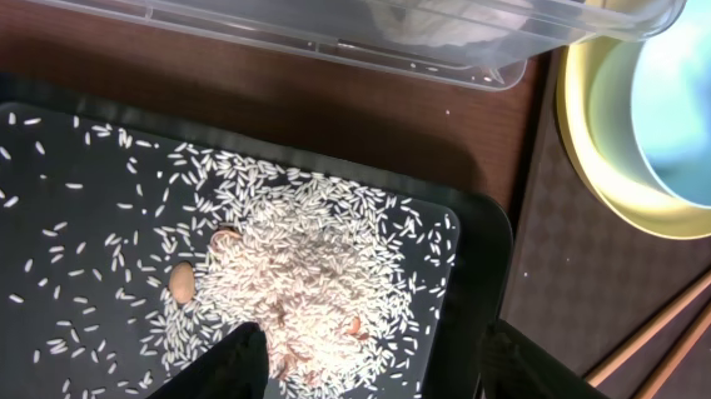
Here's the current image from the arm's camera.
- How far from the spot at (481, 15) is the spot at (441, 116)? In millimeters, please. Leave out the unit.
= 87
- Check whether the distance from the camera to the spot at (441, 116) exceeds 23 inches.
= No.
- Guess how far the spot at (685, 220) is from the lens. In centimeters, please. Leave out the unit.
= 26.2
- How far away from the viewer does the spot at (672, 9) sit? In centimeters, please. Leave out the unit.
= 13.8
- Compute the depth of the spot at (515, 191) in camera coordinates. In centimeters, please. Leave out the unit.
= 24.7
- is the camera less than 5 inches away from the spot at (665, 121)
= No.
